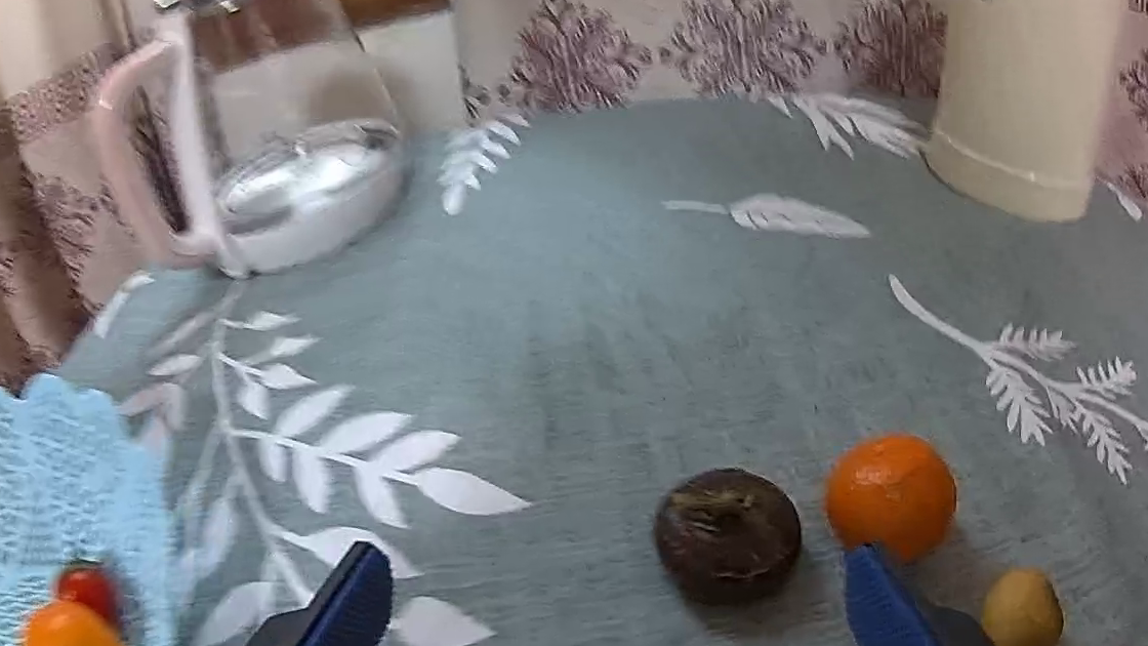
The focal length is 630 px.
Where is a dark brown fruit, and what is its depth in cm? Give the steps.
Location: (725, 529)
Edge pixels: (661, 558), (796, 513)
Size in the image = √((796 − 661)² + (558 − 513)²) = 142 px
True size ≈ 4.0 cm
Depth = focal length × true size ÷ size in the image = 630 × 4.0 ÷ 142 = 17.7 cm
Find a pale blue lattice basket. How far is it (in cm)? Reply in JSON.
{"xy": [87, 492], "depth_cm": 18.0}
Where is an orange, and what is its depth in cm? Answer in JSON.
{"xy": [890, 492], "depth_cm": 16.0}
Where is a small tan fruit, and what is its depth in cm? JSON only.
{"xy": [1021, 616], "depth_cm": 13.5}
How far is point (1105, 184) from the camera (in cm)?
36.3
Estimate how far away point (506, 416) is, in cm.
23.5
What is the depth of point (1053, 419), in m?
0.20
